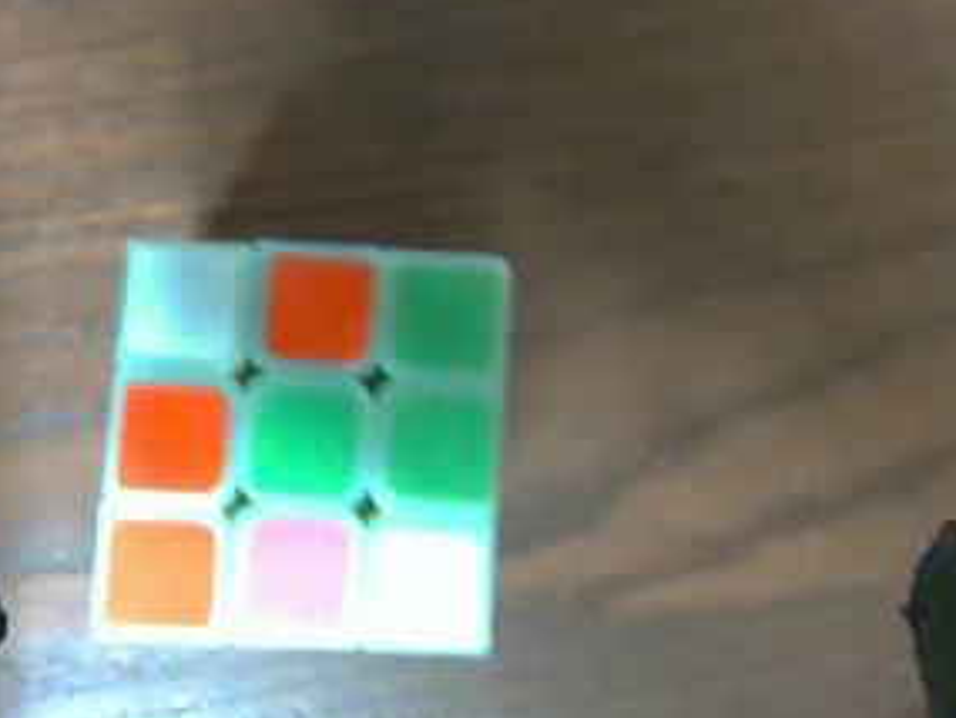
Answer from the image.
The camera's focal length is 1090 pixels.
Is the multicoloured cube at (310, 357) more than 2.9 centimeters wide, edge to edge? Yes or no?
Yes.

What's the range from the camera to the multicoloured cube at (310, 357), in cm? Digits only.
15.5

